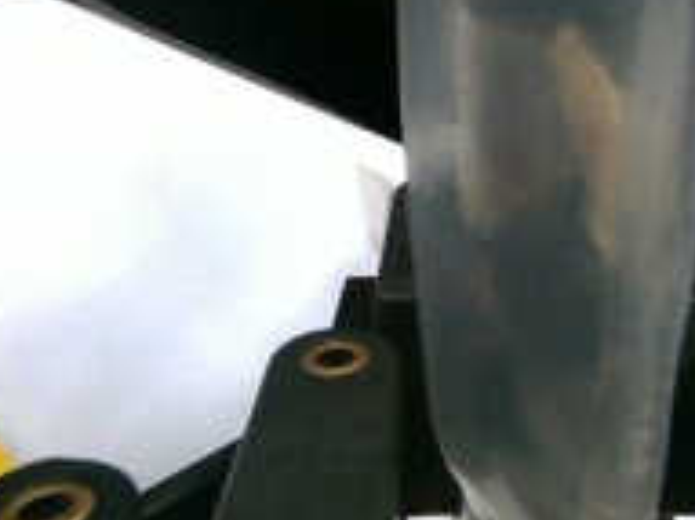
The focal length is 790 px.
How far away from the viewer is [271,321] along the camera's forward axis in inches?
13.86

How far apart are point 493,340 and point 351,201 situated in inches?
14.22

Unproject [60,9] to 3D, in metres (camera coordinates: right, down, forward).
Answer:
(-0.181, -0.160, 0.520)

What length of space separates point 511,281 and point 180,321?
0.291m

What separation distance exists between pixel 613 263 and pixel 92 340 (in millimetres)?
295

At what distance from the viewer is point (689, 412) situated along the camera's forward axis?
0.077 meters

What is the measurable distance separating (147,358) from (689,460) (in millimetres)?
271

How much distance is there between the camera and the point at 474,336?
0.068 meters

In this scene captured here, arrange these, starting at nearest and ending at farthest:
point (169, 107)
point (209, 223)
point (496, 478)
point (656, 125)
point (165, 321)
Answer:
point (656, 125) → point (496, 478) → point (165, 321) → point (209, 223) → point (169, 107)

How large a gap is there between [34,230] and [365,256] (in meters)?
0.148

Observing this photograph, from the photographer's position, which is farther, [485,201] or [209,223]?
[209,223]

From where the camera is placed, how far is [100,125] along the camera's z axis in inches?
17.09

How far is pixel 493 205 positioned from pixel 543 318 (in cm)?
1.0

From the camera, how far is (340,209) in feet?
1.376

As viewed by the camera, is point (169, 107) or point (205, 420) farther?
point (169, 107)

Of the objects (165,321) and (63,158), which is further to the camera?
(63,158)

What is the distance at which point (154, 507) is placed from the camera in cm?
6.8

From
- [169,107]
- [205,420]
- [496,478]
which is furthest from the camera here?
[169,107]

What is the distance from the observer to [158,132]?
0.439 m

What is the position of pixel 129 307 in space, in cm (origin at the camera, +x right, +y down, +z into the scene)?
(-8.9, 1.9, 34.3)

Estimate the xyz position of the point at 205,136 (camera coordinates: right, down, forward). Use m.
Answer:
(-0.077, -0.069, 0.446)

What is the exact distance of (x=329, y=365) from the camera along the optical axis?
0.078 m

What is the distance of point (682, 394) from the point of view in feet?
0.252
